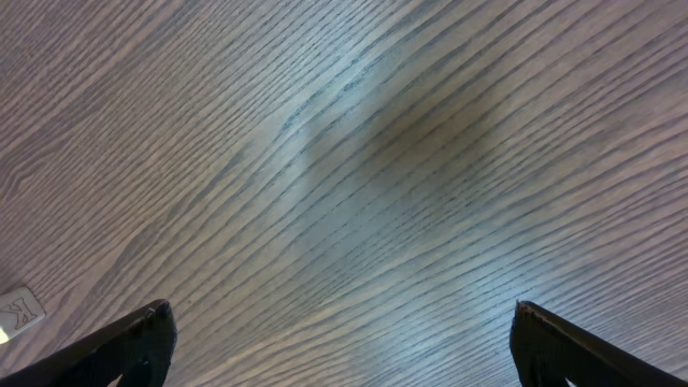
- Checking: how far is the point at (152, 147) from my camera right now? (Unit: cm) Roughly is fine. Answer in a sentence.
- Along the camera's viewing axis, the point at (152, 147) is 23 cm out.
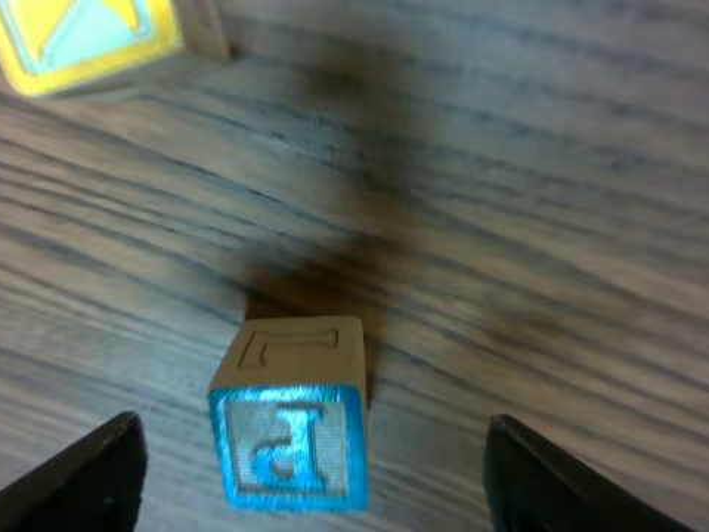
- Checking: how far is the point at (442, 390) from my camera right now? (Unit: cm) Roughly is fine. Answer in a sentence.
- Along the camera's viewing axis, the point at (442, 390) is 12 cm out.
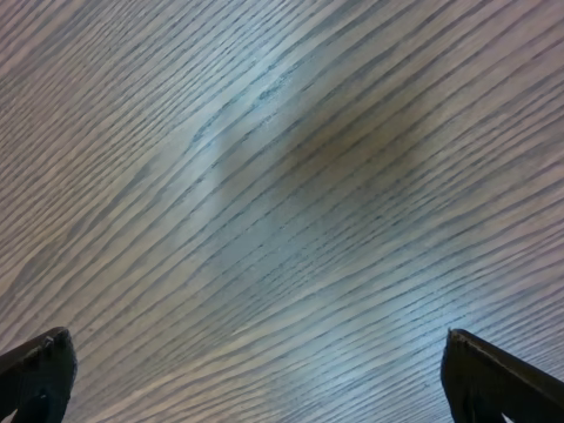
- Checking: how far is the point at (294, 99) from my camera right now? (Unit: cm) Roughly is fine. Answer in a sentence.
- Along the camera's viewing axis, the point at (294, 99) is 21 cm out.
